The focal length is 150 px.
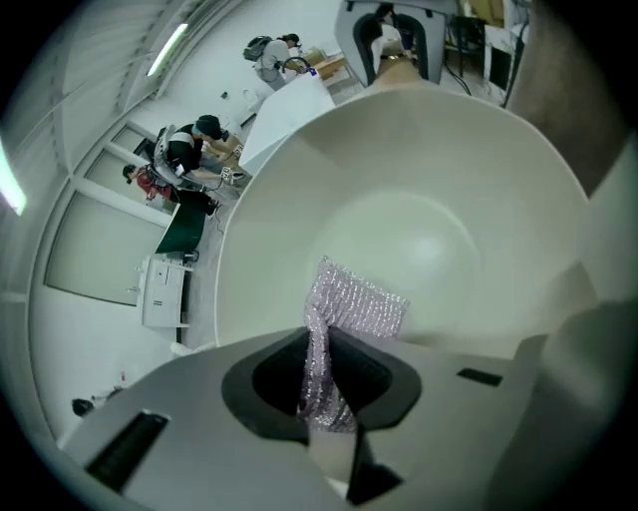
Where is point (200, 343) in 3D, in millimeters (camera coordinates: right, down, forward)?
(-1564, 1204, 1554)

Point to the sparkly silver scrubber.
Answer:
(353, 303)

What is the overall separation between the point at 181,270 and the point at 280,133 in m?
2.507

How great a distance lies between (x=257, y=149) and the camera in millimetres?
836

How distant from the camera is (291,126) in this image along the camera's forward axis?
722 millimetres

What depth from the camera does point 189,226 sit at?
6.791 feet

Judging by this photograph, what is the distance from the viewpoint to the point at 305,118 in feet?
2.221

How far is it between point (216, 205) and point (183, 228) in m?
0.697

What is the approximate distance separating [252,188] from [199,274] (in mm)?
2505

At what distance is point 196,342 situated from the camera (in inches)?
63.35

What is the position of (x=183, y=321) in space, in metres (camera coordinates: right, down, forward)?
(-2.246, 1.136, 1.923)

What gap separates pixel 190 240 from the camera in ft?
6.939

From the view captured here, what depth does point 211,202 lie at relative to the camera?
2.341 m

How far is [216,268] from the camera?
1732 millimetres
